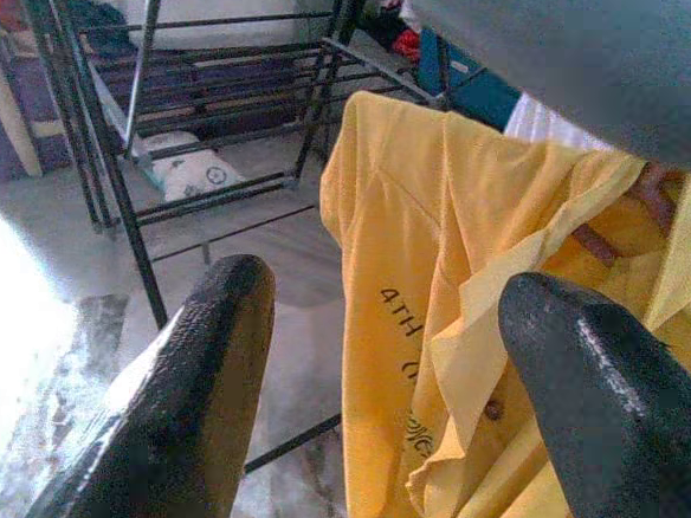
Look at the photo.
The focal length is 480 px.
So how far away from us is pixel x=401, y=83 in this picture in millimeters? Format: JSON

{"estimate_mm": 802}

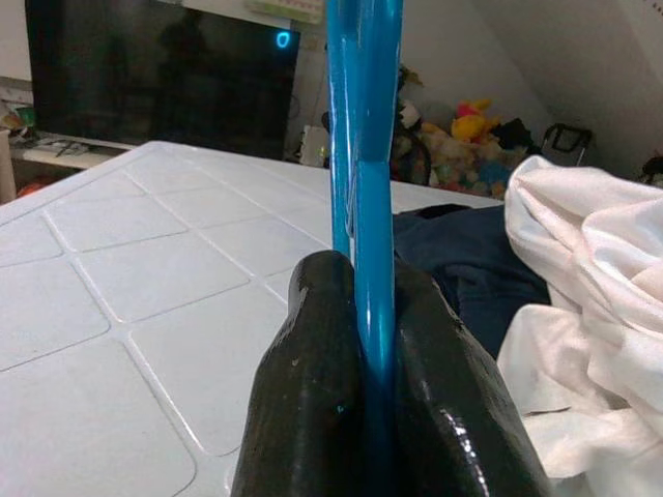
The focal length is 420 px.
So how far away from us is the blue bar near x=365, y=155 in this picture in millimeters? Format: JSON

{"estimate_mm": 77}

